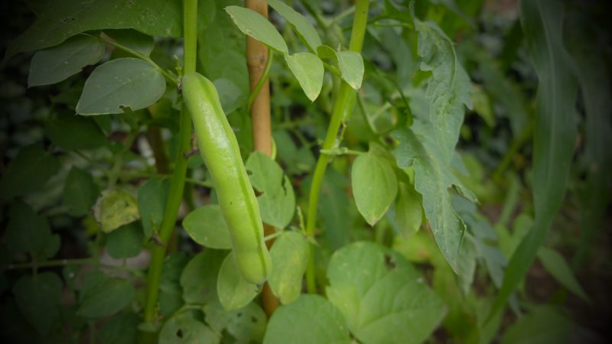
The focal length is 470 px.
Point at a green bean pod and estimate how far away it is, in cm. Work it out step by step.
Position in the image: (227, 177)
Edges: (193, 72), (262, 281)
Size in the image = √((262 - 193)² + (281 - 72)²) = 220 px
Real size ≈ 13.5 cm
Distance = focal length · real size / size in the image = 470 · 13.5 / 220 = 28.8 cm
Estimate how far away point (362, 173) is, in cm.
35.4
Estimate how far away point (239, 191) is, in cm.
29.1
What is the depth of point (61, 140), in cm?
40.2
